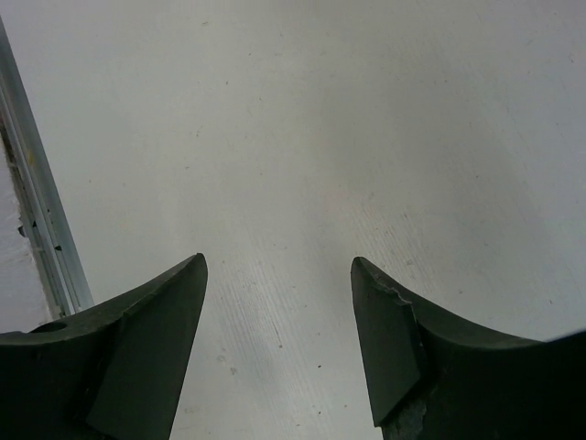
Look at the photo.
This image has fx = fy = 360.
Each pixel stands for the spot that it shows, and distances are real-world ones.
Pixel column 564, row 161 and pixel column 359, row 60: distance?
=> 7.6 inches
Camera distance of pixel column 164, row 267?
=> 13.1 inches
Find the distance between pixel column 164, row 267 and pixel column 85, row 362.
=> 11.0 inches
Need depth of pixel column 35, row 198 from the camera.
=> 14.3 inches
Depth check: is pixel column 359, row 60 in front of pixel column 85, row 362 from the camera's point of view? Return a boolean.
=> false
Find the depth of pixel column 564, row 161.
=> 11.5 inches
what is distance of pixel column 347, row 46 to the camera
=> 12.9 inches
